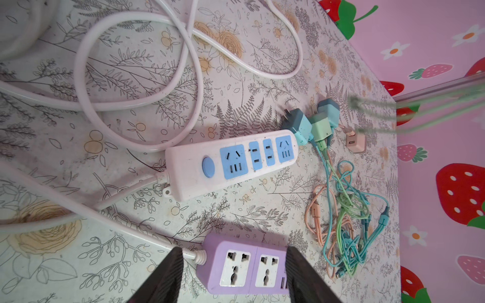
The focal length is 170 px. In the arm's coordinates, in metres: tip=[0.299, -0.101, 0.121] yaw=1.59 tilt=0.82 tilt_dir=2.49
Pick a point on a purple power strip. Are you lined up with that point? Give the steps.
Purple power strip: at (215, 244)
Where the gripper would land if lowered vertically: (181, 218)
Offset right in the picture ≈ 0.030 m
Offset up in the picture ≈ -0.024 m
Picture right, in the arm's axes = (cos(yaw), sin(yaw)) = (cos(1.59), sin(1.59)) = (-0.019, 1.000)
Picture up, in the arm's axes = (-sin(yaw), cos(yaw)) = (-1.000, -0.019)
Move = offset right × picture right + offset up × picture up = 0.030 × (-0.019, 1.000) + (-0.024) × (-1.000, -0.019) = (0.023, 0.030) m
New position = tip + move = (0.299, -0.101) + (0.023, 0.030) = (0.322, -0.071) m
Length of the move = √(0.023² + 0.030²) = 0.038 m
Lined up (within 0.02 m)? 0.038 ≥ 0.02, so no
